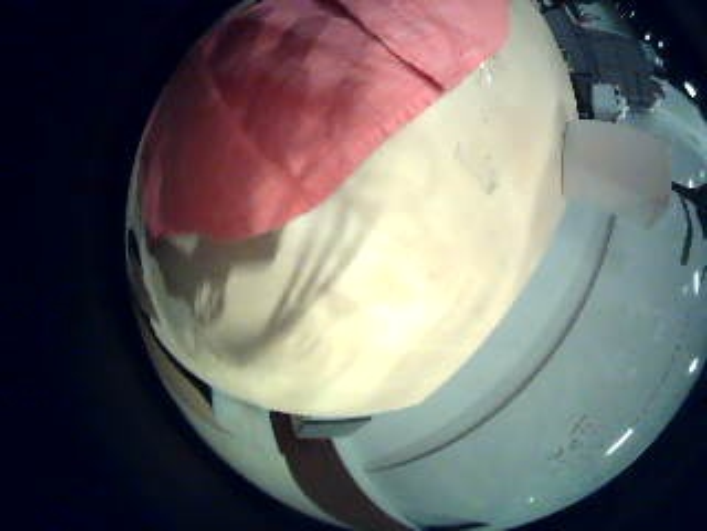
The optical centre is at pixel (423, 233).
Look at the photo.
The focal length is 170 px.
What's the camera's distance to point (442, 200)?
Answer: 11.1 centimeters
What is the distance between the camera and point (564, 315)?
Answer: 49.9 centimeters
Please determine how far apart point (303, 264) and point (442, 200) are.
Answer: 9.4 centimeters
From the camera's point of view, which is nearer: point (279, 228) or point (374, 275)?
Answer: point (279, 228)
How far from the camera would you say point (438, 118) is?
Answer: 8.9 centimeters
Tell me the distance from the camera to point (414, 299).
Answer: 12.9 centimeters
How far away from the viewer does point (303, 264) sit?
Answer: 7.5 centimeters
